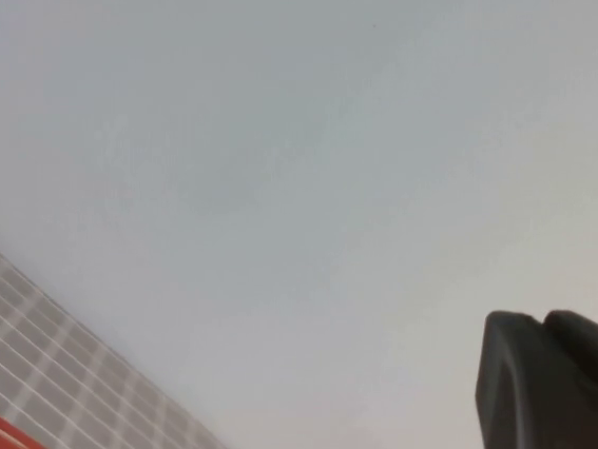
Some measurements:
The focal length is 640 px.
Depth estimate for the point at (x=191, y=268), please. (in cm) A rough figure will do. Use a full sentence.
The range from the camera to the point at (x=191, y=268) is 56 cm.
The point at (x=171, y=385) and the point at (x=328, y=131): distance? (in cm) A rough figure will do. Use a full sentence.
The segment joining the point at (x=171, y=385) and the point at (x=328, y=131) has a length of 30 cm.
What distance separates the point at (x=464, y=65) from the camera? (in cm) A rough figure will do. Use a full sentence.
The point at (x=464, y=65) appears at a camera distance of 46 cm.
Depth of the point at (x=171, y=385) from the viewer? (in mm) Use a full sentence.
The point at (x=171, y=385) is at a depth of 620 mm.
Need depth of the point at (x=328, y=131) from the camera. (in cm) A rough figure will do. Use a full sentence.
From the viewpoint of this photo, the point at (x=328, y=131) is 49 cm away.
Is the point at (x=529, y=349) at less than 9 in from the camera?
Yes.
